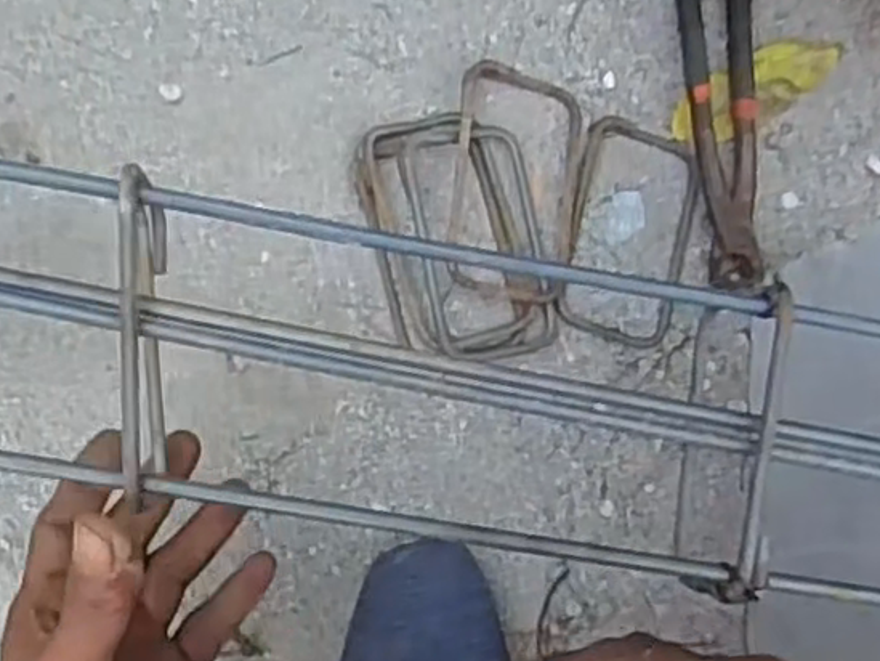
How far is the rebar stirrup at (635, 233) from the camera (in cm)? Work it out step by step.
Edge pixels: (652, 131), (602, 340)
True size: about 11.8 cm
Size in pixels = sqrt((652 - 602)^2 + (340 - 131)^2) = 215 px
Focal length: about 1050 px
Depth = focal length * true size / size in pixels = 1050 * 11.8 / 215 = 57.6 cm
